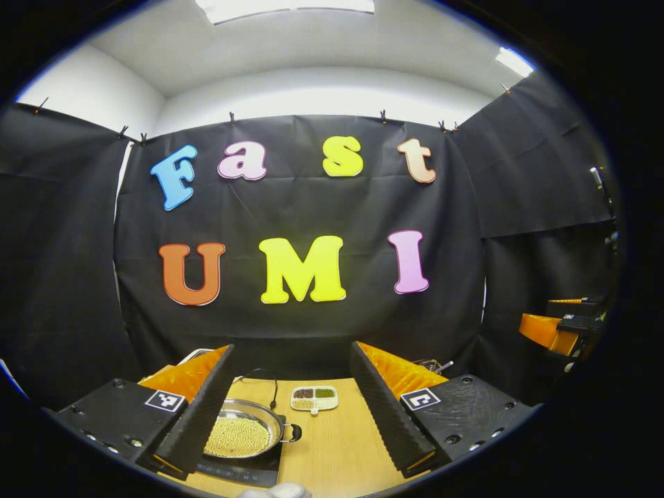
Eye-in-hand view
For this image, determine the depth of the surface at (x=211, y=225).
Approximately 0.781 m
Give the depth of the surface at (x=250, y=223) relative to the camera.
Approximately 0.812 m
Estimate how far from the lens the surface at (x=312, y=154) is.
Approximately 0.870 m
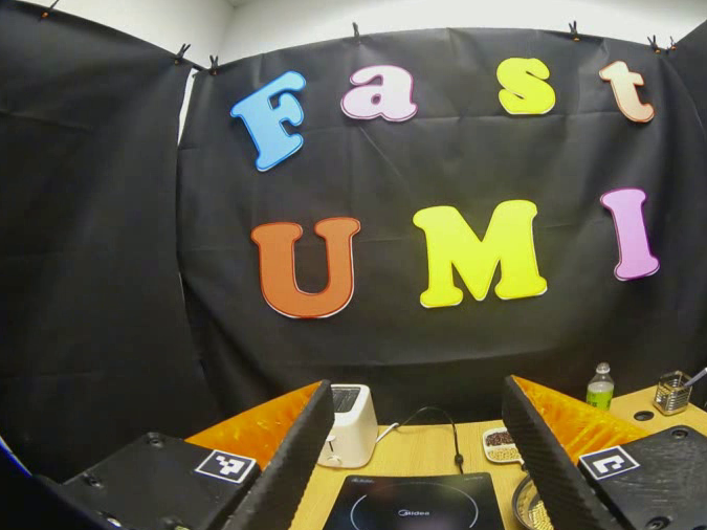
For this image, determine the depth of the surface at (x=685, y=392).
Approximately 0.421 m
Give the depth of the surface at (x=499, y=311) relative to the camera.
Approximately 0.769 m
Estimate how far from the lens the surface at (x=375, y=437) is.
Approximately 0.660 m
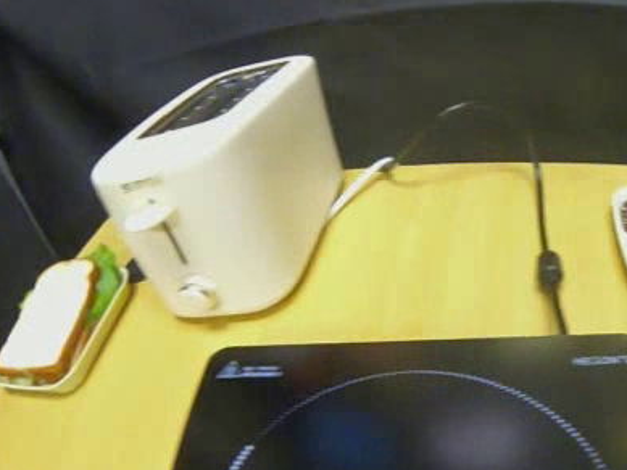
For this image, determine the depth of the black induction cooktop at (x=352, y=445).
Approximately 0.222 m
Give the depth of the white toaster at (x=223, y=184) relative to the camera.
Approximately 0.325 m
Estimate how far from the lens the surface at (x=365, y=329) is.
Approximately 0.345 m
